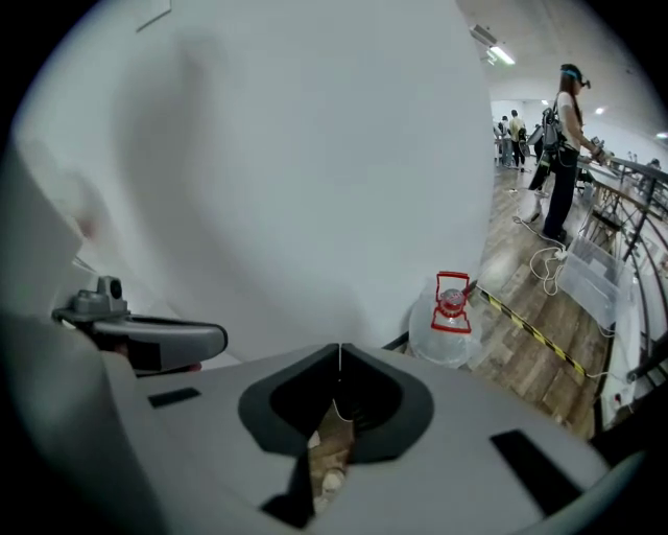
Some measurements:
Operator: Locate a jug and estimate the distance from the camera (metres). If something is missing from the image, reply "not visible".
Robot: column 446, row 319, 0.394 meters
